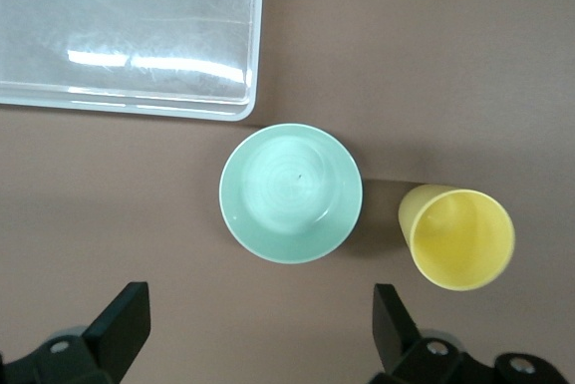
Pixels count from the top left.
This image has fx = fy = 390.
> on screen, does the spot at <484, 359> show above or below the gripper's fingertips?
below
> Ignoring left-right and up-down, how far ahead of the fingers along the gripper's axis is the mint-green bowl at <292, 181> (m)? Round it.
0.20 metres
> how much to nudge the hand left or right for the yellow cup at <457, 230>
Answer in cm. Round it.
right 17 centimetres
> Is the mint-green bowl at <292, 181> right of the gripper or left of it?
right
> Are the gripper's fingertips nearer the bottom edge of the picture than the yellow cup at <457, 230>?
yes
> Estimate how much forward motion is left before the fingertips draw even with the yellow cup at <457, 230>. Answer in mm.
188 millimetres
